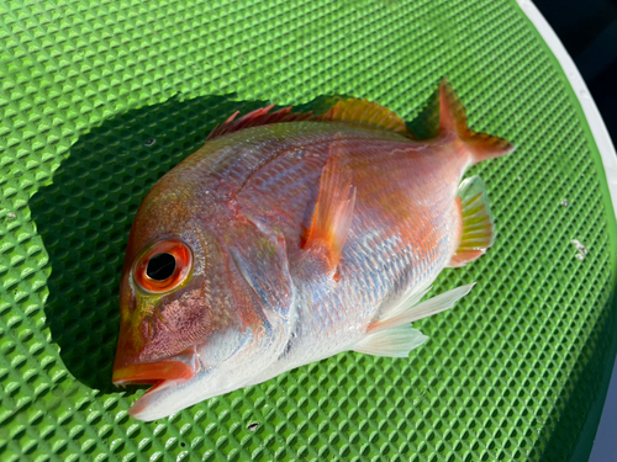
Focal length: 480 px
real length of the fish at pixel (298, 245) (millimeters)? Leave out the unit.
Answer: 165
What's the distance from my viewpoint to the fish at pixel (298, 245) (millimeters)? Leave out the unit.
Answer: 175
